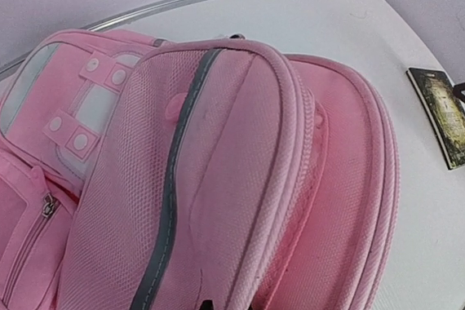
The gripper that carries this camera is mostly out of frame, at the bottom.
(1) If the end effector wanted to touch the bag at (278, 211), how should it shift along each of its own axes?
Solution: 1.5cm to the right; 3.9cm up; 0.7cm forward.
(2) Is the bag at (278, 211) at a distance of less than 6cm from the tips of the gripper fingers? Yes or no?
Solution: Yes.
